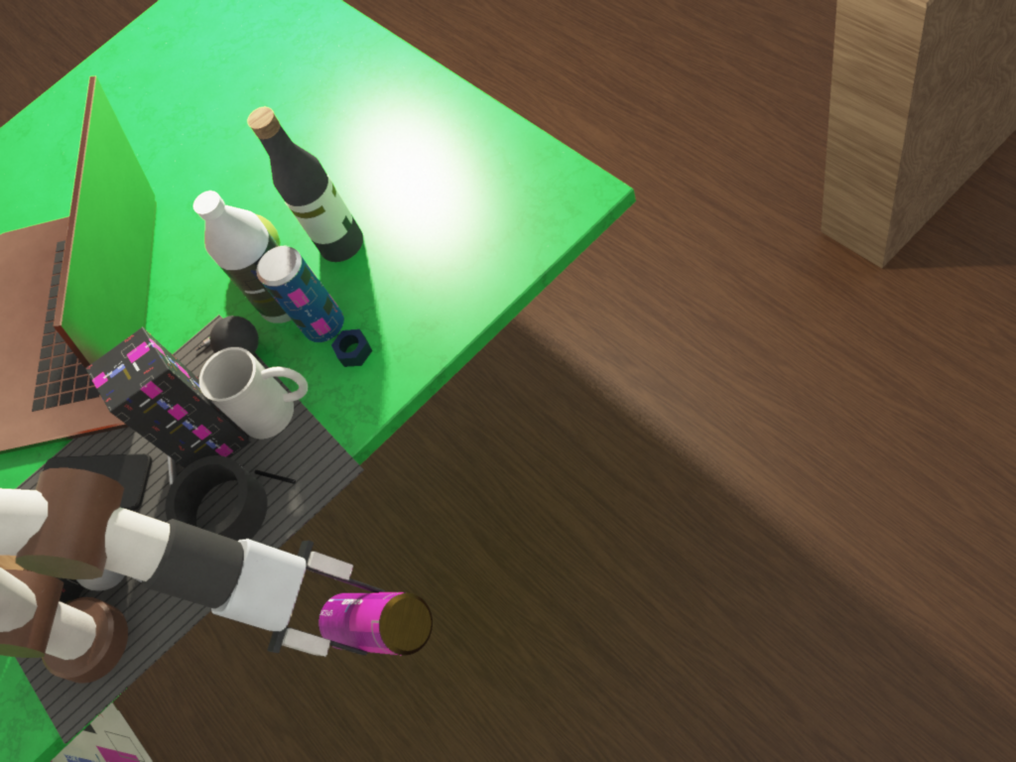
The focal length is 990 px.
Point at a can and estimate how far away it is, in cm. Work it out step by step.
Location: (300, 294)
Endpoints: (283, 308), (319, 280)
Span in the image = √((319 − 283)² + (308 − 280)²) = 46 px
Physical span ≈ 5.1 cm
Distance from the camera = focal length × physical span / span in the image = 990 × 5.1 / 46 = 109.8 cm
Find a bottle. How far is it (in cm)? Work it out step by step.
Location: (308, 190)
Endpoints: (282, 197), (323, 169)
Span in the image = √((323 − 282)² + (197 − 169)²) = 50 px
Physical span ≈ 5.7 cm
Distance from the camera = focal length × physical span / span in the image = 990 × 5.7 / 50 = 112.9 cm
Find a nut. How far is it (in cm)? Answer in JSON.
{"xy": [346, 342], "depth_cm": 117.2}
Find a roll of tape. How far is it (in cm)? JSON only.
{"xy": [203, 482], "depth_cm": 111.1}
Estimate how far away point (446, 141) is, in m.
1.29
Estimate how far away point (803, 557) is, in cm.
176.0
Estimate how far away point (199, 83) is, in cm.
146.3
